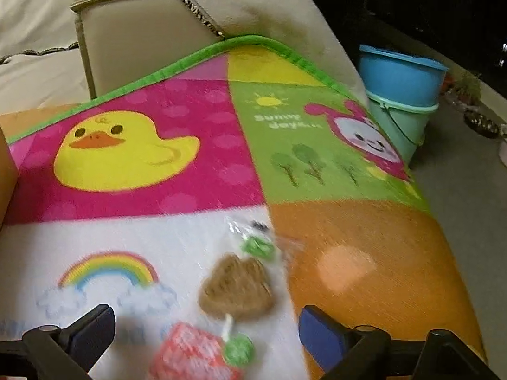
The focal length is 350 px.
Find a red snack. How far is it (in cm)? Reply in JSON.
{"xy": [189, 368], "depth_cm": 14.4}
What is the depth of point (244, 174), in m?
0.24
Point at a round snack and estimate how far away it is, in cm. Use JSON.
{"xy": [237, 286], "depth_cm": 16.9}
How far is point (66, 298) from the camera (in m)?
0.17
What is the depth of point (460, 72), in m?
1.63
